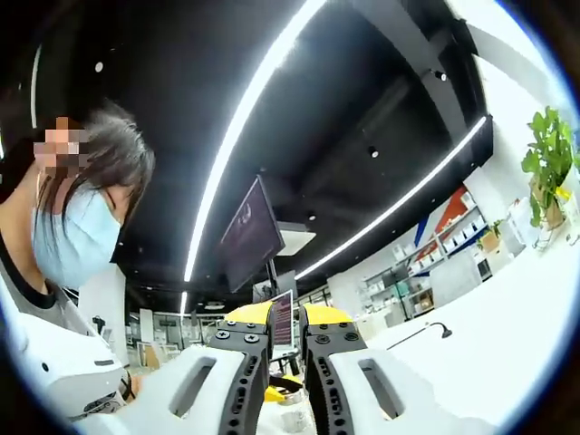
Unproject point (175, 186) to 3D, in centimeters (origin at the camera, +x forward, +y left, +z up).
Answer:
(247.5, 168.2, 45.2)

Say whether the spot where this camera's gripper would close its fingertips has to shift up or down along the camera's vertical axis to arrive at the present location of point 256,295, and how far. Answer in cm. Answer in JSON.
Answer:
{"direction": "down", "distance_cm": 88.0}

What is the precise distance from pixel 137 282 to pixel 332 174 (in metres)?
6.211

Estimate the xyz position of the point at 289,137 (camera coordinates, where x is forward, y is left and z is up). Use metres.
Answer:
(2.267, -0.018, 0.999)

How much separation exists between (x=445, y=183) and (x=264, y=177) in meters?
4.291

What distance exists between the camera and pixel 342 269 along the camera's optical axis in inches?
233.36

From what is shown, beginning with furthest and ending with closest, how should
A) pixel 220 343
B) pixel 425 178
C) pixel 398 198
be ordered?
pixel 398 198
pixel 425 178
pixel 220 343

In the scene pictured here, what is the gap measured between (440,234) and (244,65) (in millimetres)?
5346

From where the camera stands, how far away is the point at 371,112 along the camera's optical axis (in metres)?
2.090

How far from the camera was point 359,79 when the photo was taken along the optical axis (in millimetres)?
1704

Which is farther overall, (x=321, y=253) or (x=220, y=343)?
(x=321, y=253)

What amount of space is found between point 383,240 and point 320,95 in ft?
14.707

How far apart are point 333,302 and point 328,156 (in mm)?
4627

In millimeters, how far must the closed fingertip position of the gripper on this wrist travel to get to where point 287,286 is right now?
2034

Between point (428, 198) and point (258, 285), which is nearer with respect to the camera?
point (258, 285)

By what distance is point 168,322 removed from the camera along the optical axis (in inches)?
202.57

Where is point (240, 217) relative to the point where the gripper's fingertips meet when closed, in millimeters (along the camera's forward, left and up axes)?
(836, 256, 53)

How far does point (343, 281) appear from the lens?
563.8 centimetres

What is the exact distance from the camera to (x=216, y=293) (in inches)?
206.69

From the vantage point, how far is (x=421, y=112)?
2.074 m

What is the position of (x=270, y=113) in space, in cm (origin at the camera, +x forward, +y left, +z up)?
(196.7, 20.2, 118.2)

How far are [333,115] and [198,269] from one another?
4590 mm

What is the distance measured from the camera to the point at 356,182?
3091mm

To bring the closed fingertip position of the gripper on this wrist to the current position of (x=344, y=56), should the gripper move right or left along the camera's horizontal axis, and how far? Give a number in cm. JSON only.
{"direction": "right", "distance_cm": 60.5}

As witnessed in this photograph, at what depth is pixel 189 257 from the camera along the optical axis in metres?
3.426

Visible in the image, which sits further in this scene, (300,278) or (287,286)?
(300,278)

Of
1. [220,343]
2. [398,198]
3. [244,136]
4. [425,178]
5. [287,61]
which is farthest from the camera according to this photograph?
[398,198]
